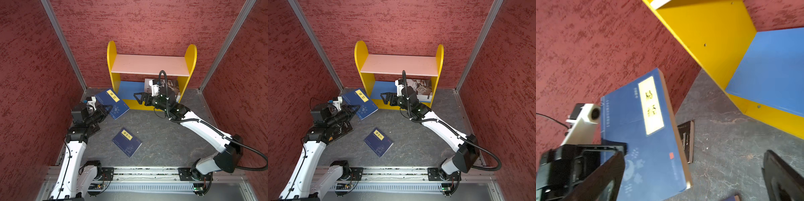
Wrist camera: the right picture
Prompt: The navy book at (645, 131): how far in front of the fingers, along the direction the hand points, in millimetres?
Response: 99 mm

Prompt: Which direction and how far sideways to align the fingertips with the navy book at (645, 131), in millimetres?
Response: left 73 mm

